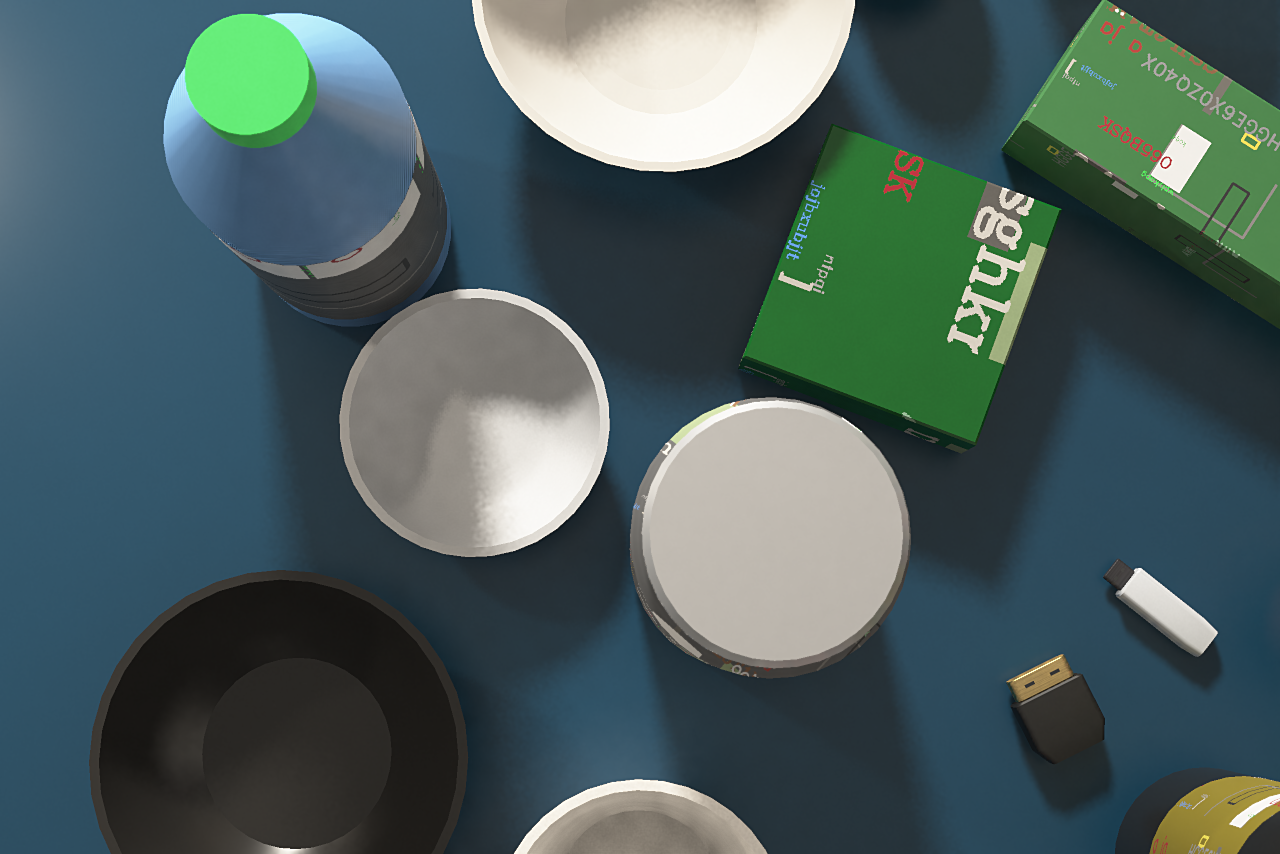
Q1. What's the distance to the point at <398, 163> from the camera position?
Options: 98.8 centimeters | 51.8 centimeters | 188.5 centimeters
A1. 51.8 centimeters

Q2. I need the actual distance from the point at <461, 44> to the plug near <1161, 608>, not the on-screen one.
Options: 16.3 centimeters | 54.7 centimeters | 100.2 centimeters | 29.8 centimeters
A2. 29.8 centimeters

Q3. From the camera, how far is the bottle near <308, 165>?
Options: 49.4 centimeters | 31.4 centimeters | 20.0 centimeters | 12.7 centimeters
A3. 49.4 centimeters

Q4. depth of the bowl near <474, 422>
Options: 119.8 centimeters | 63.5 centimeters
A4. 63.5 centimeters

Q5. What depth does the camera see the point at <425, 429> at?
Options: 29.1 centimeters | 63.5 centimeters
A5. 63.5 centimeters

